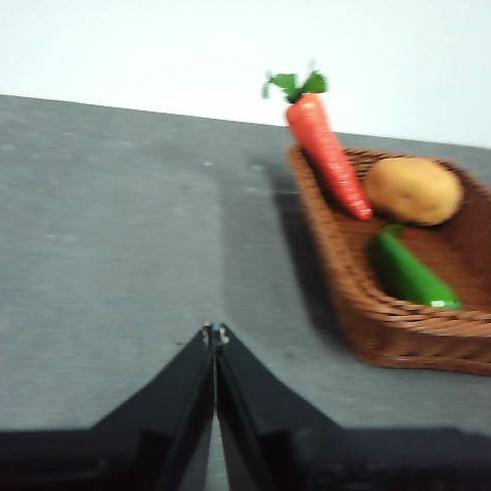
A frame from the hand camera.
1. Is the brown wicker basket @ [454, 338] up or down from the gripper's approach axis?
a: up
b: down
b
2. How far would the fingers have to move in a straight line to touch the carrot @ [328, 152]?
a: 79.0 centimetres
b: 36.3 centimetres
b
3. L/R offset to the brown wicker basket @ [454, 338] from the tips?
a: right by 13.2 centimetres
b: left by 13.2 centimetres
a
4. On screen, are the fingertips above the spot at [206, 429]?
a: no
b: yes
b
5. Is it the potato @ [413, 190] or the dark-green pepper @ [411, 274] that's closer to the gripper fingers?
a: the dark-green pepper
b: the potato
a
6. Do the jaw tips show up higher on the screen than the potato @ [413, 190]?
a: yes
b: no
b
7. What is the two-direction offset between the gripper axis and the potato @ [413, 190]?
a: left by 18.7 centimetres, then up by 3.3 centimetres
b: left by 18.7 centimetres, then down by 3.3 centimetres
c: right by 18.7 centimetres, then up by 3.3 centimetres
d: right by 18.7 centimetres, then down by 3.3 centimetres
d
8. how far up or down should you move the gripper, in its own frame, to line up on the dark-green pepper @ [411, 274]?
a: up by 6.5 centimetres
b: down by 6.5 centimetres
b
